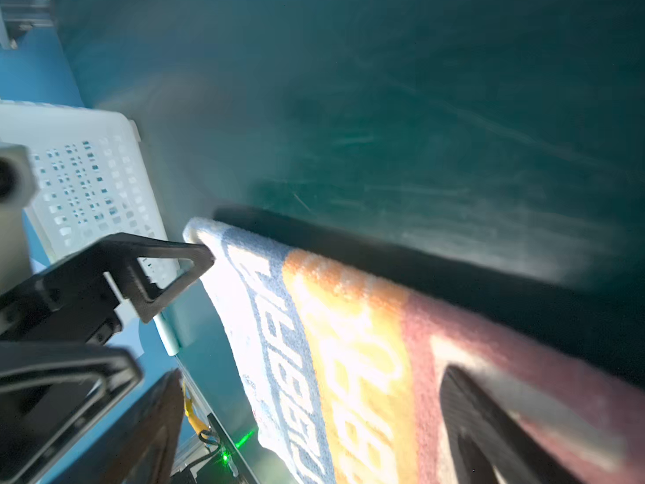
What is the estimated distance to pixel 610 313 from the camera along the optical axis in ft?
0.237

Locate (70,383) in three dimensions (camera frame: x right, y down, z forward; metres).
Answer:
(-0.095, 0.050, 0.110)

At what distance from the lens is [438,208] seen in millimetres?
91

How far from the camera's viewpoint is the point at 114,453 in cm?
6.5

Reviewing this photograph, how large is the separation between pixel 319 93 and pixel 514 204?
0.070 metres

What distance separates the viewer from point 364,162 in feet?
0.338

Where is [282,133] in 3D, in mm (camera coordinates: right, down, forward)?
(-18, -45, 128)

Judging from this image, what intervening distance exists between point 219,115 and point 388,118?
0.110 meters

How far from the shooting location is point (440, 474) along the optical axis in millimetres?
120

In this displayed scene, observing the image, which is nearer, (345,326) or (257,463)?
(345,326)

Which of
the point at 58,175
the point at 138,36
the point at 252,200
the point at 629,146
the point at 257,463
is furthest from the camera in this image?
the point at 257,463

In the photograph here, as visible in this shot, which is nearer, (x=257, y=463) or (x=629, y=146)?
(x=629, y=146)

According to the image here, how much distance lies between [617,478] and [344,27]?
124mm

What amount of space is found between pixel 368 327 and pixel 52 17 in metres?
0.659

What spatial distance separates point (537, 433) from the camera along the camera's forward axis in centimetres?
8.2

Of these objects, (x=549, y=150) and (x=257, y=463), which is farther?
(x=257, y=463)

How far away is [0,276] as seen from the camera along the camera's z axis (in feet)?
0.473

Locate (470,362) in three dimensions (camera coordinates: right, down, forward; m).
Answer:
(0.041, 0.031, 0.088)

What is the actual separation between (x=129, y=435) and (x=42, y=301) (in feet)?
0.456

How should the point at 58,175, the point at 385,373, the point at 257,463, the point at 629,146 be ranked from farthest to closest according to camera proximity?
the point at 257,463
the point at 58,175
the point at 385,373
the point at 629,146

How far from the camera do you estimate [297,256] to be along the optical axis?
14.0cm

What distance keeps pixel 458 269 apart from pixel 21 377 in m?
0.148

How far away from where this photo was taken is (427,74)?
0.254ft
